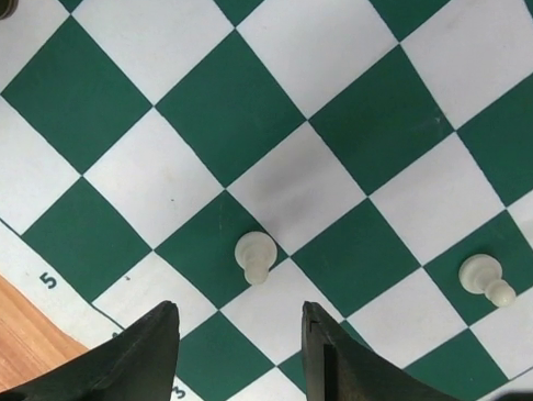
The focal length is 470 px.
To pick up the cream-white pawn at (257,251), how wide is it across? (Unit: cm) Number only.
1.6
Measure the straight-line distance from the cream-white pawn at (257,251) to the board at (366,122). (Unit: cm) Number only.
5.9
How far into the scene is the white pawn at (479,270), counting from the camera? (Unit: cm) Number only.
17.9
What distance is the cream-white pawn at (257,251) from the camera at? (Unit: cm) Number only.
17.5
